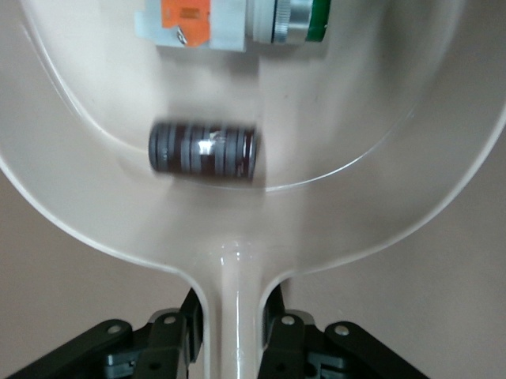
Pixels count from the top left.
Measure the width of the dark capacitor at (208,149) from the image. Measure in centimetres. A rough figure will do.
~3 centimetres
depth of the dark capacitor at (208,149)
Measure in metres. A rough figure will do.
~0.16 metres
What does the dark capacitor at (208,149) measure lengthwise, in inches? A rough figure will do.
~2 inches
